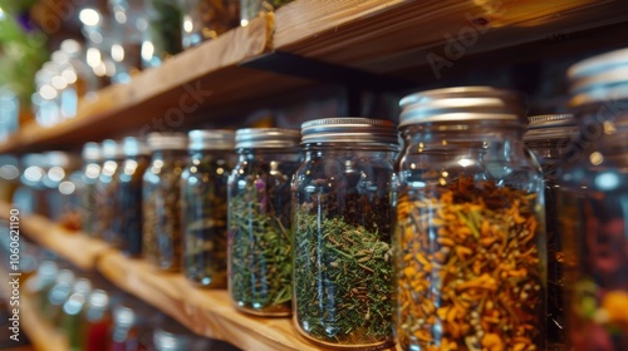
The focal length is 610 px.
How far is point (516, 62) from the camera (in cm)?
52.9
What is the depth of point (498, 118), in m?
0.375
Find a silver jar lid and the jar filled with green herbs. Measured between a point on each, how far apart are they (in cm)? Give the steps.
Silver jar lid: at (464, 105), depth ≈ 37.3 cm
Jar filled with green herbs: at (263, 221), depth ≈ 53.3 cm
Difference in the image plane ≈ 15.9 cm
Depth difference = 53.3 − 37.3 = 16.0 cm
Total distance = √(difference in the image plane² + depth difference²) = √(15.9² + 16.0²) = 22.6 cm
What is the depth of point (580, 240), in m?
0.338
